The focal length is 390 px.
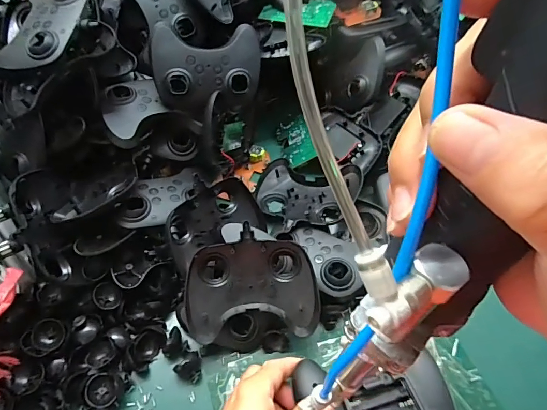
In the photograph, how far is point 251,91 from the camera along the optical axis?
44.1 cm

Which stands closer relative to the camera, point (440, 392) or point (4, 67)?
point (440, 392)

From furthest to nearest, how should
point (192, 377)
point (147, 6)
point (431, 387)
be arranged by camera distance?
point (147, 6) → point (192, 377) → point (431, 387)

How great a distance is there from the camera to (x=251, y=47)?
42.6cm

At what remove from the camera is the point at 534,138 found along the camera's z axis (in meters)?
0.087

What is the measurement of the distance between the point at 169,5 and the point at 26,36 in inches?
6.07

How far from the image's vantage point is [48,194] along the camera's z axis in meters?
0.385

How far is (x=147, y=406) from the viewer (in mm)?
352

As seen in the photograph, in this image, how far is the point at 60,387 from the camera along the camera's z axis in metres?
0.348

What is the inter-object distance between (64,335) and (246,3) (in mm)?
421

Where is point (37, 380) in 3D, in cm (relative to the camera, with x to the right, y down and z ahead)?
(-21.2, 15.6, 33.8)

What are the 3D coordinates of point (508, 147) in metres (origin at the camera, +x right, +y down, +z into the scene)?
(0.051, -0.013, 0.089)

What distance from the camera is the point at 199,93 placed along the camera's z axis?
1.369 feet

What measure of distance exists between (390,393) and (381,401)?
0.035ft

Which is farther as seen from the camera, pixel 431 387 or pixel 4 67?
pixel 4 67

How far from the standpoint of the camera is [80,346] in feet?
1.169

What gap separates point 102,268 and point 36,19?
0.868 feet

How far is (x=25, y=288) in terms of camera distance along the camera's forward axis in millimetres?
359

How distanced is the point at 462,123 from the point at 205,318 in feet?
1.050

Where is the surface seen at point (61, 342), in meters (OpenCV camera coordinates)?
(-0.198, 0.128, 0.353)

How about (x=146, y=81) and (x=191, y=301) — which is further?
(x=146, y=81)

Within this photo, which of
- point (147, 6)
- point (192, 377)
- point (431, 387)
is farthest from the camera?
point (147, 6)

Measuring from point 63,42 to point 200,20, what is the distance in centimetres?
15.2
